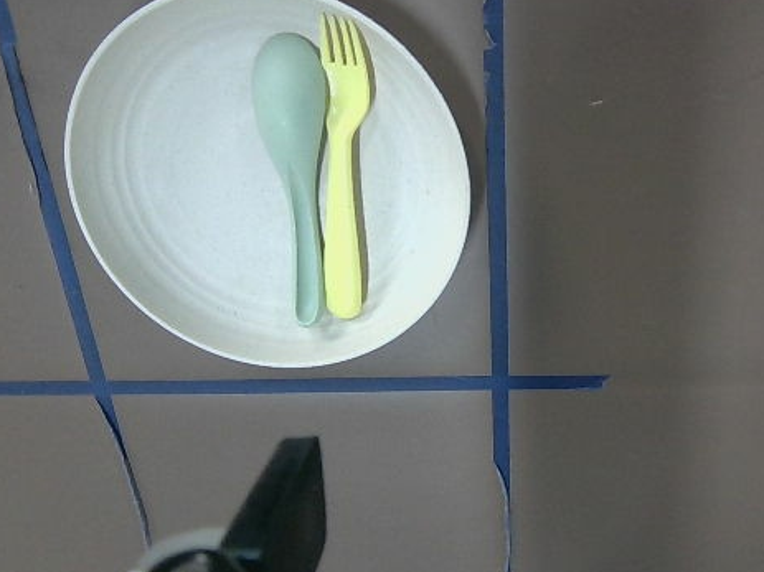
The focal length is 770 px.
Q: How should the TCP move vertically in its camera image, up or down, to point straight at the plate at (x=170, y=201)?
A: up
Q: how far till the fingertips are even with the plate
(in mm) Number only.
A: 250
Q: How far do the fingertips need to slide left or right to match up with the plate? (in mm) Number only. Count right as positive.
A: -188
